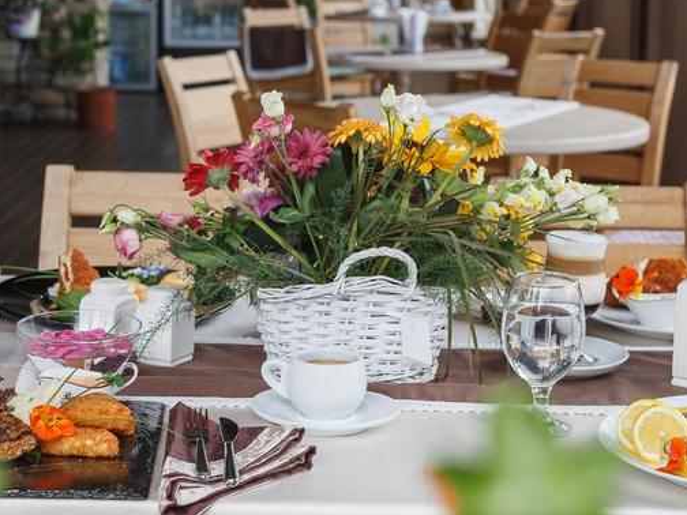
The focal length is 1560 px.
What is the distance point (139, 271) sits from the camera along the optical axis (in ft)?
7.22

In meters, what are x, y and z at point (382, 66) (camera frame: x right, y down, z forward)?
(0.16, -0.79, 6.43)

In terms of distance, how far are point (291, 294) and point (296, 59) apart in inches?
234

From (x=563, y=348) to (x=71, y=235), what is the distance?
1.37 meters

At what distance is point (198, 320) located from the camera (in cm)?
234

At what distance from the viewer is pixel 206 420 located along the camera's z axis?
5.85 ft

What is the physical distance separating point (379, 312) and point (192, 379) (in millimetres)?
269

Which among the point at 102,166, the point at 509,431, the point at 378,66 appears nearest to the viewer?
the point at 509,431

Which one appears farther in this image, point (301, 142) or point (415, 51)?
point (415, 51)

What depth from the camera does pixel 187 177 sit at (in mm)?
2147

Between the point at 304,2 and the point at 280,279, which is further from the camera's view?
the point at 304,2

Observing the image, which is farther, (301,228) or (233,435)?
(301,228)

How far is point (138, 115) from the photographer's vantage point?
11.0 m

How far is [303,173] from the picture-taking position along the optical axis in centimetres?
200

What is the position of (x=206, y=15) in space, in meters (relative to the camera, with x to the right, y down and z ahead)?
(-1.18, -2.08, 13.32)

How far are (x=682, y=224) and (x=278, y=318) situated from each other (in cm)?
117

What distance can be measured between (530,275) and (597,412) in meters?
0.20

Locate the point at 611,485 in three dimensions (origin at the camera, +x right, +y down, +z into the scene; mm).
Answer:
(72, 61, 423)

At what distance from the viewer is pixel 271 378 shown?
1.93 meters

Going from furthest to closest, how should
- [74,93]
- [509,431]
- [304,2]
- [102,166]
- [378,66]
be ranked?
[304,2], [74,93], [102,166], [378,66], [509,431]

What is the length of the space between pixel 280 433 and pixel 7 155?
7.50 metres

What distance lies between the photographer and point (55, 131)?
10052 millimetres

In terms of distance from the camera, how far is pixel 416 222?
1998 mm
